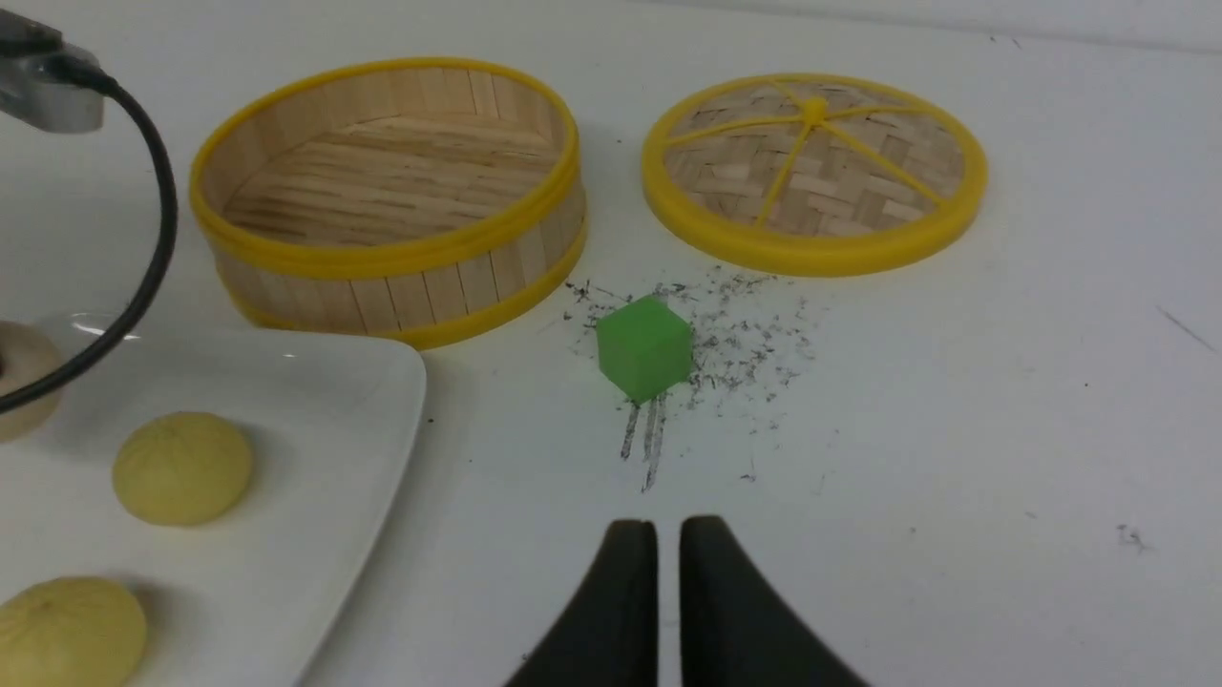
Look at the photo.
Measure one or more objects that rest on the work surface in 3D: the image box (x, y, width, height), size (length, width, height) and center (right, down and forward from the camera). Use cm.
- green cube: [597, 297, 96, 107]; [3.9, 3.4, 3.5]; [1.7, 0.7, 43.6] cm

